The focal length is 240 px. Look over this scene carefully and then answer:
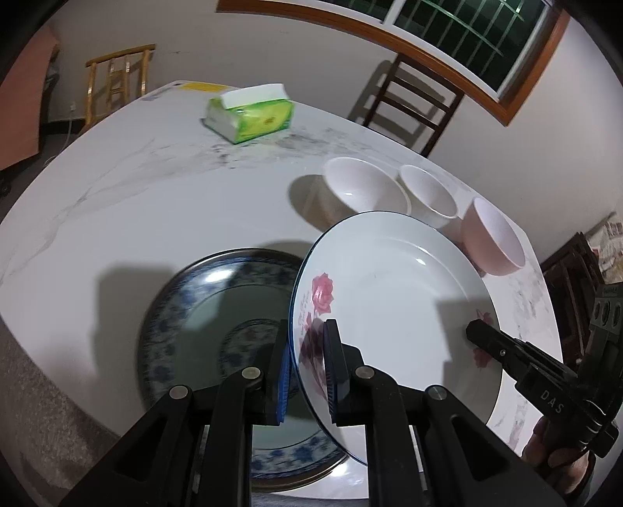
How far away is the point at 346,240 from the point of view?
0.497ft

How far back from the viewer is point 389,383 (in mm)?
71

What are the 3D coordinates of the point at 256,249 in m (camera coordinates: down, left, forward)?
(-0.014, 0.048, 0.209)

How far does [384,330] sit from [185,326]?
0.151m

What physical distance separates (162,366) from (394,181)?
0.328 metres

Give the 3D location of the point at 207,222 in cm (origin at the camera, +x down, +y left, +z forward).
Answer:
(-4.8, 11.5, 24.9)

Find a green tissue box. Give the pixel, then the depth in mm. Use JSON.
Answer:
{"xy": [249, 113], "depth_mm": 315}

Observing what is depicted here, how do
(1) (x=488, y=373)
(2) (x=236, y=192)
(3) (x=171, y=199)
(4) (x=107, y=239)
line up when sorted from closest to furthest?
(1) (x=488, y=373), (4) (x=107, y=239), (3) (x=171, y=199), (2) (x=236, y=192)

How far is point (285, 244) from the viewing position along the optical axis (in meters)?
0.263

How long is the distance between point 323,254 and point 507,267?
33.3 centimetres

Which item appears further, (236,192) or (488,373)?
(236,192)

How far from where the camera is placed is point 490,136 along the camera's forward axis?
870 millimetres

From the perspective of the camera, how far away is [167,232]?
22.6 centimetres

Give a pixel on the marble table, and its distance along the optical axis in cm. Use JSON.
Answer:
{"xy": [136, 203], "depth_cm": 23.1}

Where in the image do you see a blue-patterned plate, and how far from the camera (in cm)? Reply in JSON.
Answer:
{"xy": [218, 312], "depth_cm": 18.8}

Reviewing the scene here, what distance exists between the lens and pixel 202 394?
0.226 feet

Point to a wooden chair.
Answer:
(117, 82)

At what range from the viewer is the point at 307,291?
4.92 inches

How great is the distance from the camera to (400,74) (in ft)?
2.511

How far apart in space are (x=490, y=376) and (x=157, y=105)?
27.35 inches

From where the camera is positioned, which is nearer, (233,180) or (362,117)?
(233,180)
